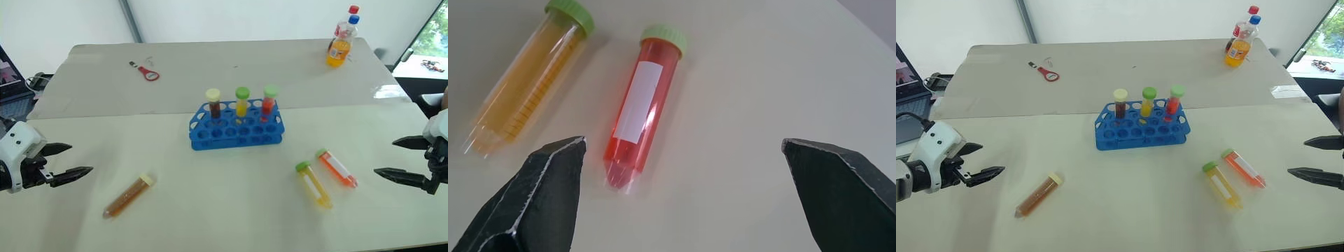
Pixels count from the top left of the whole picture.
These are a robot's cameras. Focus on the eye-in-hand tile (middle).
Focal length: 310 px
The breadth of the yellow tube @ 527,97 is about 33mm.
The yellow tube @ 527,97 lies at a distance from the red tube @ 639,110 of about 74mm.
The object referred to as the yellow tube @ 527,97 is roughly 120mm long.
From where the picture was taken, the red tube @ 639,110 is about 207mm away.
